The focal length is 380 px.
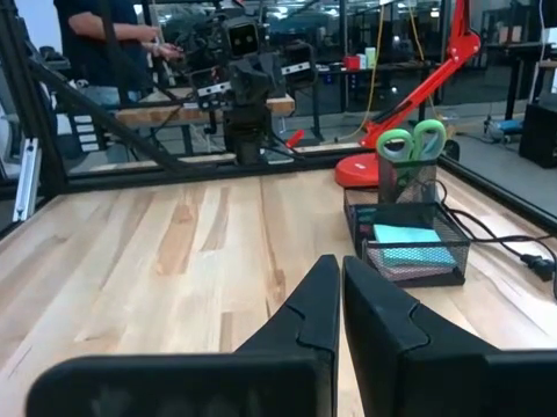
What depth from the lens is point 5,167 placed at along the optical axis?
122.28 inches

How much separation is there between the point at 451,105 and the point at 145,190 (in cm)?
474.3

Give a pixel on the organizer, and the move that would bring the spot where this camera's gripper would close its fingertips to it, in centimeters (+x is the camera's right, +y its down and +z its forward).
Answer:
[412, 275], offset (11.9, 5.1, 27.3)

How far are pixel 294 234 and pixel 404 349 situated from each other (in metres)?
0.452

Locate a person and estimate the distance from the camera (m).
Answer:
[99,48], 1.760 m

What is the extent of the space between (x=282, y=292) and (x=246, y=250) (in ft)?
0.349

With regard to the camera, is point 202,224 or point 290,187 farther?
point 290,187

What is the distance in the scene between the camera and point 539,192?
2571mm

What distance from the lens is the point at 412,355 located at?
0.187ft

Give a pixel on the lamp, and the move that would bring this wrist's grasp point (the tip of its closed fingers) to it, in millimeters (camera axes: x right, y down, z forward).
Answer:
(406,105), offset (210, -202, 551)

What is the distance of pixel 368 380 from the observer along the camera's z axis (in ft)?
0.261

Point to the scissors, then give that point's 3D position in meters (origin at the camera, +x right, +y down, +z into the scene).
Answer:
(412, 143), at (0.148, -0.072, 0.406)

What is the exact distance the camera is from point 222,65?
0.558 m

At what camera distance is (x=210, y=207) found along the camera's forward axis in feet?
2.029

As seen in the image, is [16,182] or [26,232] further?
[16,182]

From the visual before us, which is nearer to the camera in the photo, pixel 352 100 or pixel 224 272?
pixel 224 272

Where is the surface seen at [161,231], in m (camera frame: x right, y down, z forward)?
(-0.164, 0.032, 0.555)

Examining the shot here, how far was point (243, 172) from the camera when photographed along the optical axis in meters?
0.745

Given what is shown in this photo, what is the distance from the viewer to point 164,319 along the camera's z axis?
1.220 feet

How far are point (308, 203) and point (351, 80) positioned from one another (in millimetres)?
4178

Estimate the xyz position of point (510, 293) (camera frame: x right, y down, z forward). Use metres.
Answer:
(0.228, 0.084, 0.352)
